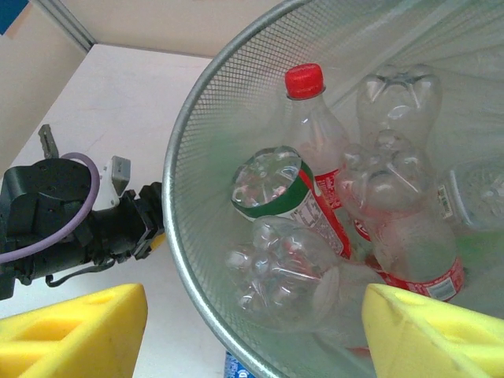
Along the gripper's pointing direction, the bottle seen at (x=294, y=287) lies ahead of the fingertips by 57 millimeters.
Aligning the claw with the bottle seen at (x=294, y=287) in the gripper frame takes 22 millimeters to the right and 50 millimeters down.
